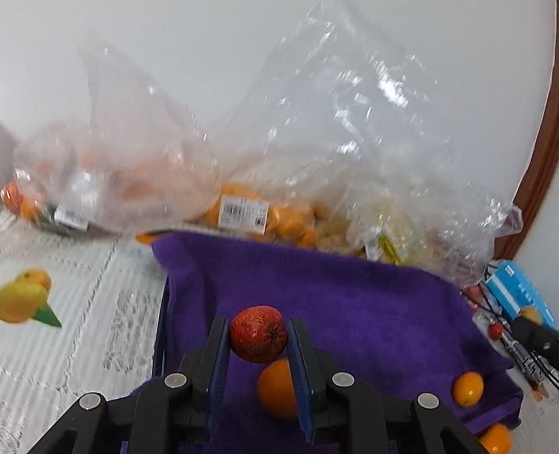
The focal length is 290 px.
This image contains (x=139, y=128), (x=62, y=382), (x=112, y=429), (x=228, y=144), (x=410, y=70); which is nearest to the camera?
(x=112, y=429)

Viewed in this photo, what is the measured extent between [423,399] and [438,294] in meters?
0.301

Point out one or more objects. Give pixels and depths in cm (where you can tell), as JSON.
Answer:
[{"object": "tablecloth", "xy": [9, 349]}, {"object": "purple towel", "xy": [354, 312], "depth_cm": 27.0}, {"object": "small orange", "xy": [467, 389], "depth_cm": 18.4}, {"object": "small red fruit", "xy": [258, 340], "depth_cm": 10.4}]

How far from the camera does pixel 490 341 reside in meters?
0.304

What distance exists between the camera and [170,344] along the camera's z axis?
160mm

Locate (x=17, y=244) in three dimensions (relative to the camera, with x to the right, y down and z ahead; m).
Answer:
(-0.263, 0.010, 0.194)

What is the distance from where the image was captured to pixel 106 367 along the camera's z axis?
14.4 cm

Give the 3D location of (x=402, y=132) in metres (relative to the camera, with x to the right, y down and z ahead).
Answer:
(0.144, -0.112, 0.297)

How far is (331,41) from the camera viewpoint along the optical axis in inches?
7.80

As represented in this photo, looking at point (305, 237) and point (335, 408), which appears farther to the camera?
point (305, 237)

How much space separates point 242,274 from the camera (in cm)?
25.5

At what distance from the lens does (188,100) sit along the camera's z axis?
355 millimetres

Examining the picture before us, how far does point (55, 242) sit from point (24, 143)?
11.3 centimetres

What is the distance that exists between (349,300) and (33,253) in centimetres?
32.6

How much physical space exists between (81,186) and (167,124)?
0.113 m

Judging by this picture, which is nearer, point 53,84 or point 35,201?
point 35,201

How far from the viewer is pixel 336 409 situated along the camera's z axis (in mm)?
67

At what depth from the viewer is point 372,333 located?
250 mm
